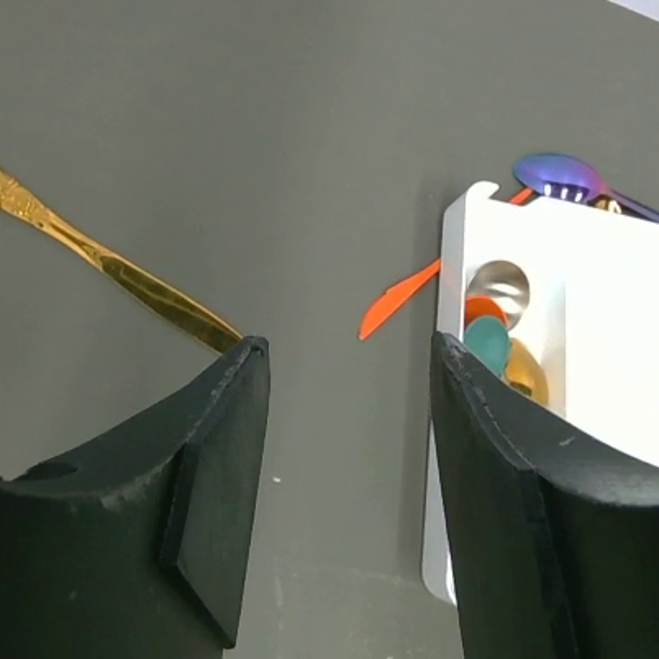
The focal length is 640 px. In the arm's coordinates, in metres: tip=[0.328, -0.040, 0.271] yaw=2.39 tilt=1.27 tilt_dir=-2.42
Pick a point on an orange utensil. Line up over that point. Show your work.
Orange utensil: at (387, 305)
Where the gripper would land: (218, 453)
Offset right in the picture ≈ 0.105 m
Offset up in the picture ≈ 0.100 m
Picture right, in the arm's axes = (cos(yaw), sin(yaw)) = (cos(2.39), sin(2.39)) = (-0.731, 0.683)
Picture up, in the arm's axes = (-sin(yaw), cos(yaw)) = (-0.683, -0.731)
Move = offset right × picture right + offset up × picture up = 0.105 × (-0.731, 0.683) + 0.100 × (-0.683, -0.731) = (-0.145, -0.001) m
Goal = tip + move = (0.328, -0.040) + (-0.145, -0.001) = (0.183, -0.041) m
Length of the move = √((-0.145)² + (-0.001)²) = 0.145 m
Lined up before the move (within 0.02 m)? 0.145 ≥ 0.02, so no
